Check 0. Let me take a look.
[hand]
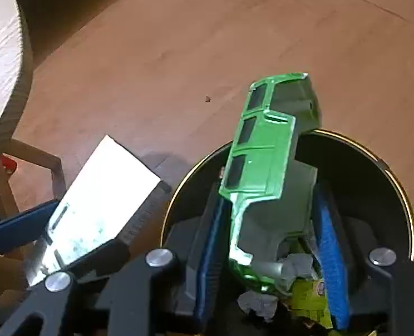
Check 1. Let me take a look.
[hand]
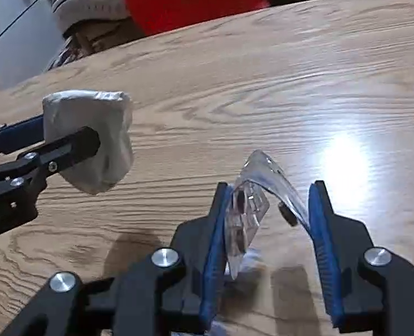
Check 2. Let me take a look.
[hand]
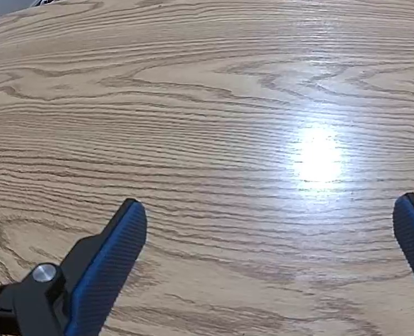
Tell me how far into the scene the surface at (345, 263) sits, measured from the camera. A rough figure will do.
18 centimeters
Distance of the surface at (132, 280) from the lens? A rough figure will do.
21 centimeters
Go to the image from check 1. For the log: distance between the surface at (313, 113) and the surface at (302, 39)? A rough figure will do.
13 centimeters
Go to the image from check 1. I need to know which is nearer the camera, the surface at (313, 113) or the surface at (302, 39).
The surface at (313, 113)
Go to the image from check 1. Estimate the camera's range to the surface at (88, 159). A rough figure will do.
22 centimeters
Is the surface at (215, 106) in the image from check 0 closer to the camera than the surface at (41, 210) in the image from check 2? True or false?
False
